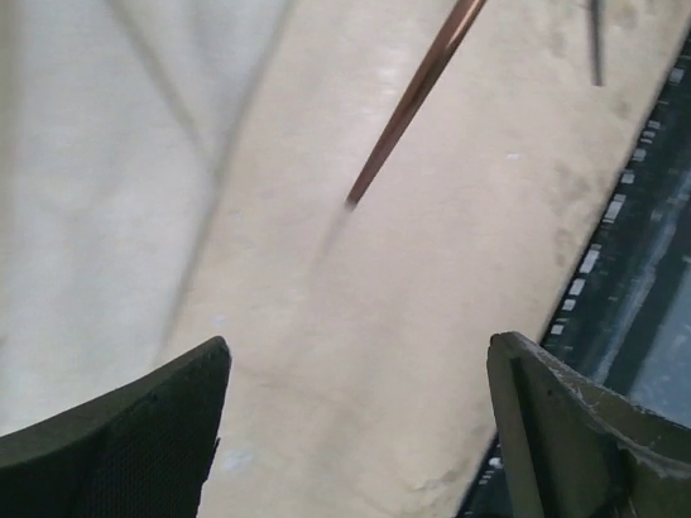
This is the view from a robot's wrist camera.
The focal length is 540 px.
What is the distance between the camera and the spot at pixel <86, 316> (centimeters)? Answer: From where the picture was taken, the spot at pixel <86, 316> is about 24.0 cm away.
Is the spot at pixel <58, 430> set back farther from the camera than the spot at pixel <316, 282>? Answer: No
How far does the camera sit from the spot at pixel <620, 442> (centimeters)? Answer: The z-distance from the camera to the spot at pixel <620, 442> is 7.5 cm.
